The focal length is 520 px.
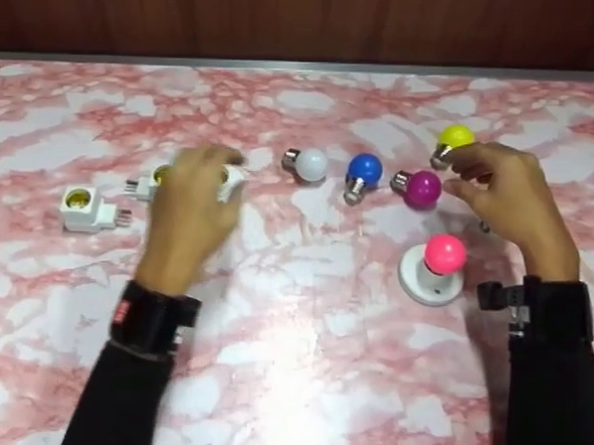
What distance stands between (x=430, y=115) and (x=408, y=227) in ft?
0.659

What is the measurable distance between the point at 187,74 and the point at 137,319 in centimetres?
45.8

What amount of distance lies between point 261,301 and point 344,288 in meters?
0.100

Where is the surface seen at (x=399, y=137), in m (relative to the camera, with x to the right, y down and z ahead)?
(0.145, -0.120, 0.746)

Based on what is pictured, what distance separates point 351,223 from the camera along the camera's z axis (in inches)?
26.45

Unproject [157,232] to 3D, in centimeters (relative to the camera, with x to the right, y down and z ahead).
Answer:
(-12.8, 0.9, 47.4)

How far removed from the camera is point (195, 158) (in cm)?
48.8

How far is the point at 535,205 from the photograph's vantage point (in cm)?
51.4

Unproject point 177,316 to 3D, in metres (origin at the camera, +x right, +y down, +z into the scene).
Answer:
(-0.105, 0.081, 0.454)

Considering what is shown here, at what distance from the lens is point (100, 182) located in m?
0.668

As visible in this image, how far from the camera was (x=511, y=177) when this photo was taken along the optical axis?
525 mm

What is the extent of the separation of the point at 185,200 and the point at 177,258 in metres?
0.052

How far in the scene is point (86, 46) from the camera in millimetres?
799

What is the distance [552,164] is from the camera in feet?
2.473

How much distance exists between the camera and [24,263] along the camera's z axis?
23.68 inches

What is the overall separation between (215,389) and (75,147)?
0.374 m

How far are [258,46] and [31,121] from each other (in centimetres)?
35.6

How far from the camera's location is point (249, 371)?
568mm
